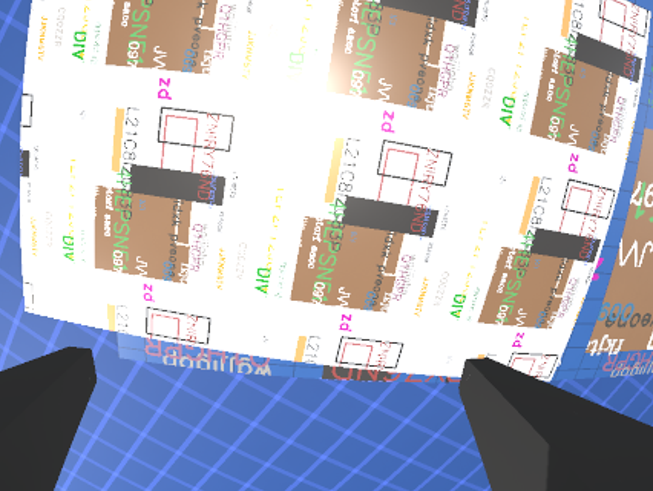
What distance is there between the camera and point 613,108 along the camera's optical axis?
0.658ft

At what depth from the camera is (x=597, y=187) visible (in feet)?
0.702

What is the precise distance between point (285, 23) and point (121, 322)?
0.531ft

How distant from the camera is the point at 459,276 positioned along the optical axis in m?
0.224

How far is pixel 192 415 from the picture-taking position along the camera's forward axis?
9.62 inches

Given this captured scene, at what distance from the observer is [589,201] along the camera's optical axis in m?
0.216

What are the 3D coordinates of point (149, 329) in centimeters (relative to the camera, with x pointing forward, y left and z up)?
(22.3, 8.7, -4.2)

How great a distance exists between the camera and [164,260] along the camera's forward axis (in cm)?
21.1

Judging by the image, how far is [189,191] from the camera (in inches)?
7.91

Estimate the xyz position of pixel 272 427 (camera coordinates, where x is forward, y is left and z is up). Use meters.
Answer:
(0.250, 0.029, -0.101)

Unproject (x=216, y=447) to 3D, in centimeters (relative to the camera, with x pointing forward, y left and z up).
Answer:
(25.3, 6.1, -11.7)

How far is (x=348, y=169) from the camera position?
20.3 cm

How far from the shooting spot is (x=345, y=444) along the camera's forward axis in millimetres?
258
